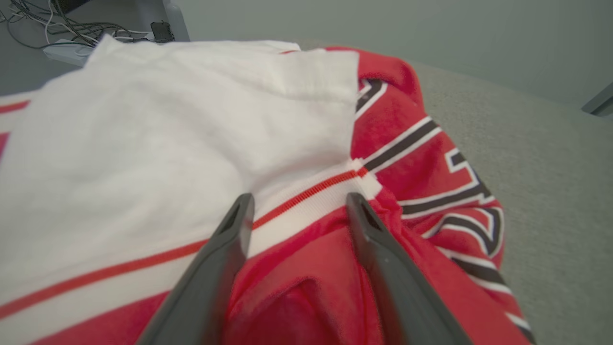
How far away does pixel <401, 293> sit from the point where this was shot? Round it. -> Its depth is about 6 centimeters.
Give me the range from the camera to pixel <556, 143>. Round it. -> Looks like 19 centimeters.
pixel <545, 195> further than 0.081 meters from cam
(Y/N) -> Y
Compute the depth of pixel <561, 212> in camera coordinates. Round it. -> Somewhere near 15 centimeters.
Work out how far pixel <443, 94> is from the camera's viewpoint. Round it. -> 22 centimeters from the camera.
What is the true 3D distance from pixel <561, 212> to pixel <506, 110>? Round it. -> It's about 11 centimeters.
